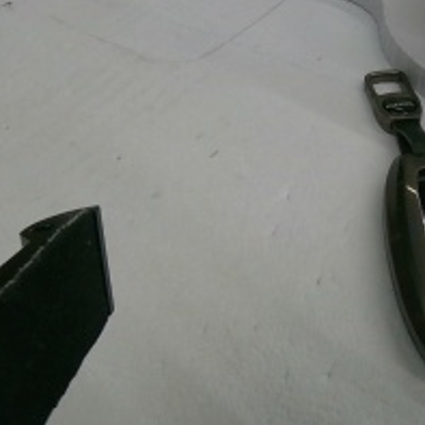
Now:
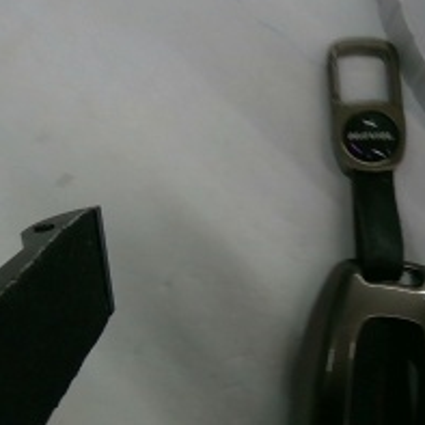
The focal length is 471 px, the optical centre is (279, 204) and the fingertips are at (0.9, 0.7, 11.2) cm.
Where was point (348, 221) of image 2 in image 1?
[397, 150]
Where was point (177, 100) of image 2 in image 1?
[279, 112]
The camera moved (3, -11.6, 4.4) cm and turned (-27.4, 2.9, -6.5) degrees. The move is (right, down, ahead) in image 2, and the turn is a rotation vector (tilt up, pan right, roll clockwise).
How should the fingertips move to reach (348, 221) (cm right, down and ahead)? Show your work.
In image 1: (397, 150)
Lens distortion: small
Corrected for the turn = (397, 150) rotated by (27.4, -2.9, 6.5) degrees = (412, -93)
Parallax in y = -93 - 221 = -314 px
Pixels from centre = -93 - 204 = -297 px
Depth = (focal length · move down - pixels from centre · move ahead) / parallax = (471 · (-11.6) - (-297) · 4.4) / (-314) = (-5463.6 - (-1306.8)) / (-314) = -4156.8 / (-314) = 13.2 cm
Right of the camera = (x - centre x) · depth / focal length = (348 - 279) · 13.2 / 471 = 1.9 cm
Down from the camera = (y - centre y) · depth / focal length = (221 - 204) · 13.2 / 471 = 0.5 cm
Offset = (right, down, depth) - fingertips = (1.9, 0.5, 13.2) - (0.9, 0.7, 11.2) = (1.0, -0.2, 2.0) cm
Between the fingers? no
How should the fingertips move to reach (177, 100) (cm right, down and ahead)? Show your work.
In image 1: (279, 112)
Lens distortion: small
Corrected for the turn = (279, 112) rotated by (27.4, -2.9, 6.5) degrees = (280, -170)
Parallax in y = -170 - 100 = -270 px
Pixels from centre = -170 - 204 = -374 px
Depth = (focal length · move down - pixels from centre · move ahead) / parallax = (471 · (-11.6) - (-374) · 4.4) / (-270) = (-5463.6 - (-1645.6)) / (-270) = -3818 / (-270) = 14.1 cm
Right of the camera = (x - centre x) · depth / focal length = (177 - 279) · 14.1 / 471 = -3.1 cm
Down from the camera = (y - centre y) · depth / focal length = (100 - 204) · 14.1 / 471 = -3.1 cm
Offset = (right, down, depth) - fingertips = (-3.1, -3.1, 14.1) - (0.9, 0.7, 11.2) = (-4.0, -3.8, 2.9) cm
Between the fingers? no
